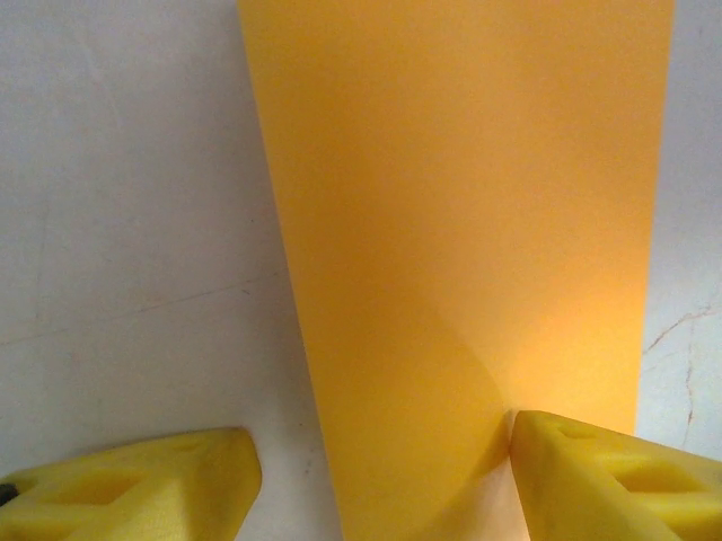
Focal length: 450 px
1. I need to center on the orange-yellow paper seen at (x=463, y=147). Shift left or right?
Right
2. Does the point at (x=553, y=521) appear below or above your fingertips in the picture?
Below
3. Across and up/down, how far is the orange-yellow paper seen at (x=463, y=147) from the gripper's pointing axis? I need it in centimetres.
Right: 1.8 centimeters, then up: 5.6 centimeters
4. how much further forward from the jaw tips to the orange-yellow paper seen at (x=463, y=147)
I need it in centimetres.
~1.8 centimeters
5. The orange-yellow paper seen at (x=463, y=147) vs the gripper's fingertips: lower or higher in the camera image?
Higher
